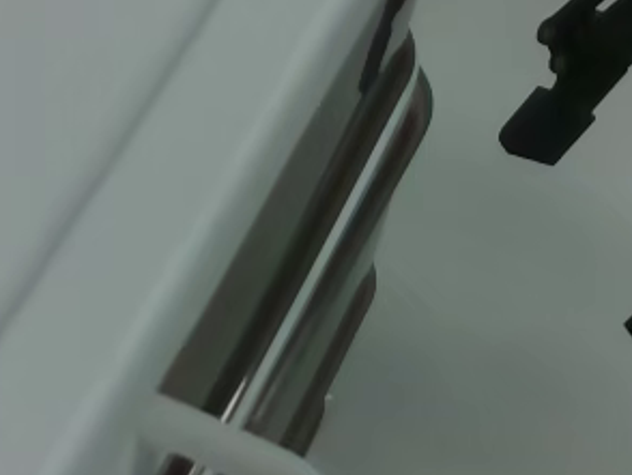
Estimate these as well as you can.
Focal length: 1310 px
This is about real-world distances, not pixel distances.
dist the spot at pixel [566, 256] to the spot at pixel [536, 461] = 6.3 centimetres.
distance from the spot at pixel [471, 121] to the spot at pixel [353, 405] = 9.9 centimetres.
distance from camera to the spot at pixel [471, 121] = 42.4 centimetres.
measured depth of the spot at pixel [469, 310] = 40.3 centimetres.
the spot at pixel [566, 256] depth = 41.0 centimetres.
camera range to the spot at pixel [568, 450] = 39.2 centimetres.
